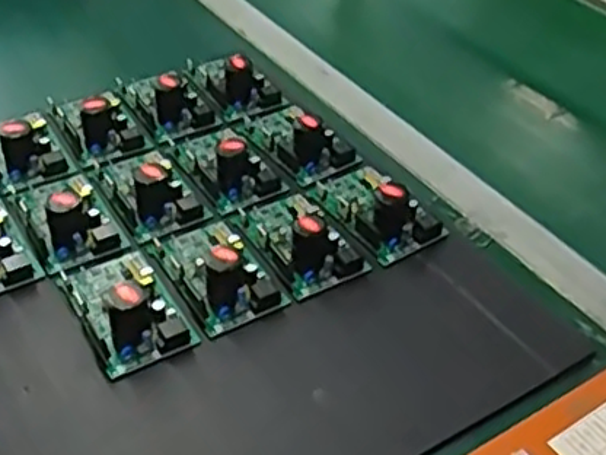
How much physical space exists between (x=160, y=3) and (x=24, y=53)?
18.3cm

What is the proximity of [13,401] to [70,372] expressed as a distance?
0.141ft

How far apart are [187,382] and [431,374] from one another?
17.6 cm

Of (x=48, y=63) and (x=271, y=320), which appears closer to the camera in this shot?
(x=271, y=320)

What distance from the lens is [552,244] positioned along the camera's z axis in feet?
2.387

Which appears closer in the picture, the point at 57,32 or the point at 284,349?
the point at 284,349

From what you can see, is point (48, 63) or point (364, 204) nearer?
point (364, 204)

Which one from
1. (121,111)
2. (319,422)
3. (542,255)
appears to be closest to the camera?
(319,422)

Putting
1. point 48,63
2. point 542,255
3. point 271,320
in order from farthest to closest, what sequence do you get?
point 48,63
point 542,255
point 271,320

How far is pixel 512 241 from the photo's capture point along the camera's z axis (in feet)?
2.336

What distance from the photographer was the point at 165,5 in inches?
41.00

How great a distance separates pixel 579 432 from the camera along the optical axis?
17.65 inches

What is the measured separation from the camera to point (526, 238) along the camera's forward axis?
725mm

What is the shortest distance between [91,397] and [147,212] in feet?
0.613

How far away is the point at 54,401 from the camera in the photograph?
1.866 feet

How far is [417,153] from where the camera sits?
81.5cm

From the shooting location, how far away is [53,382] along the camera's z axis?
579mm

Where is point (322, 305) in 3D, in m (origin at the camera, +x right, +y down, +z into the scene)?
(0.016, 0.062, 0.643)

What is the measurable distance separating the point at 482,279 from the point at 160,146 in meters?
0.335

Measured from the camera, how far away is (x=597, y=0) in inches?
44.75

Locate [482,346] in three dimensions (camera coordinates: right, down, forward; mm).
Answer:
(134, 88, 607)

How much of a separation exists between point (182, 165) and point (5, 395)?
0.282m

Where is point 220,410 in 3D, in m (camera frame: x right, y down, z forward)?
(-0.057, 0.127, 0.564)
